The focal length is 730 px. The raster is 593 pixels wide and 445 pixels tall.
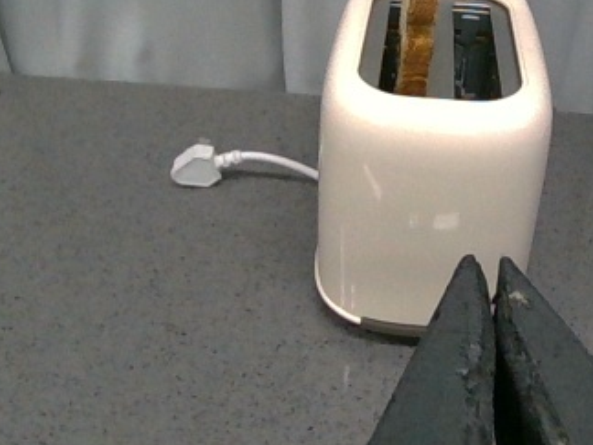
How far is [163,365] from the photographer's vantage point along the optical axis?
448 millimetres

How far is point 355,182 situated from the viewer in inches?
15.19

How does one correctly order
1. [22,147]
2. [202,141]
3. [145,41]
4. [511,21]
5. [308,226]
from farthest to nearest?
1. [145,41]
2. [22,147]
3. [202,141]
4. [308,226]
5. [511,21]

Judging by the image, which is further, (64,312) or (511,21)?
(64,312)

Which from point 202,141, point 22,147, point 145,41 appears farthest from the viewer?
point 145,41

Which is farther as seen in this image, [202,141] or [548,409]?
[202,141]

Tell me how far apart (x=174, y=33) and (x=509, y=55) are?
1.240 ft

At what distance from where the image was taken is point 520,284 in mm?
89

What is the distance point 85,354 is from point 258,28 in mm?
339

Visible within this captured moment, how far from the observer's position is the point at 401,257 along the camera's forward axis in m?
0.404

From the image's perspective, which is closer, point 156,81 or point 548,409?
point 548,409

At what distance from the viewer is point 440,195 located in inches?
14.80

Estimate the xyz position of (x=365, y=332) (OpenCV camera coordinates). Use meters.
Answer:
(0.043, 0.067, 0.459)

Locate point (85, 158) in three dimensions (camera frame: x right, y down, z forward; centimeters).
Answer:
(-16.9, -5.3, 62.0)

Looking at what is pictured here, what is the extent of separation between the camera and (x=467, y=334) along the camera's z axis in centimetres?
8.0

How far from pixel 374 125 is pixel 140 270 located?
21.9cm

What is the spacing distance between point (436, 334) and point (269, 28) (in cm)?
61.5

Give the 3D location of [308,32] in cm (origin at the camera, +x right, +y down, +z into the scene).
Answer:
(1.1, -17.2, 65.3)

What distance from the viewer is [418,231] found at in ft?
1.286

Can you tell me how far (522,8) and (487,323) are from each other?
411 mm

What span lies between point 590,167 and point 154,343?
1.225ft

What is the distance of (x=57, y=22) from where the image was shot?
0.707 meters

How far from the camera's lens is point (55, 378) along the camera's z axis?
0.446 m
